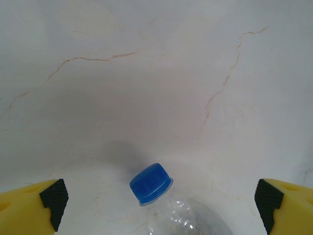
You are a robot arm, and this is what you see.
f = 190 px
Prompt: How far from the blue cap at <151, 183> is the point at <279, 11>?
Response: ~14.2 inches.

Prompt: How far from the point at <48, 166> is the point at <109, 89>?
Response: ~3.4 inches.

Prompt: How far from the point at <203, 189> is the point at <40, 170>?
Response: ~6.0 inches.

